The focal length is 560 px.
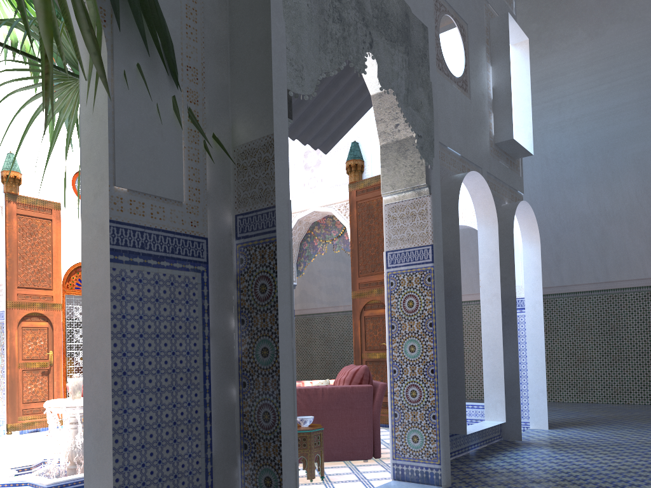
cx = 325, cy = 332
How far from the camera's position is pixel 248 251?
205cm

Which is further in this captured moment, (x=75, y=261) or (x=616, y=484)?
(x=75, y=261)

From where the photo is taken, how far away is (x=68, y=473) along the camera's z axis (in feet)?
12.4

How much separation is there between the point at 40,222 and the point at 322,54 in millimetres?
5016

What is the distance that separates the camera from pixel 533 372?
465 centimetres

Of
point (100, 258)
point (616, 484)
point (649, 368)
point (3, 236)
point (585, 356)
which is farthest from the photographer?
point (585, 356)

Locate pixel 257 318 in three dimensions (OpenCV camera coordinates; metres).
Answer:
(-0.25, -0.05, 2.02)

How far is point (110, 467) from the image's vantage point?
4.93ft

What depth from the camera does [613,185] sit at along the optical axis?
644 centimetres

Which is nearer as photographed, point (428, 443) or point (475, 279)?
point (428, 443)

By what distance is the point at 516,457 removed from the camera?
3469mm

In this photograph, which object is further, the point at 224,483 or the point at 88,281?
the point at 224,483

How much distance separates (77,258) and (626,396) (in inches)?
255

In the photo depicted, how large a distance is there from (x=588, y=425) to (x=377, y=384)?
6.75 feet

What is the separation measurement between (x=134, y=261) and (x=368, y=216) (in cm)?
415

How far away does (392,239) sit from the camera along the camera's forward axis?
9.61 ft

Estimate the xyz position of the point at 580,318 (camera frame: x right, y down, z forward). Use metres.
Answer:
(3.04, -0.16, 6.64)

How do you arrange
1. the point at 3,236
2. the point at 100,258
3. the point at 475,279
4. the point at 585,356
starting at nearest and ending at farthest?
the point at 100,258 < the point at 3,236 < the point at 585,356 < the point at 475,279

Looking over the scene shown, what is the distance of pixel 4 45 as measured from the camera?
1731 millimetres

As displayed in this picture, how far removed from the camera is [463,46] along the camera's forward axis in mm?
3903

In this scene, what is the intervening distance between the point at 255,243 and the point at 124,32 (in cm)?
78

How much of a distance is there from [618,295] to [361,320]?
121 inches

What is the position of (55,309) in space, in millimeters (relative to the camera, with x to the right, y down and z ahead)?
(-2972, -251, 6133)
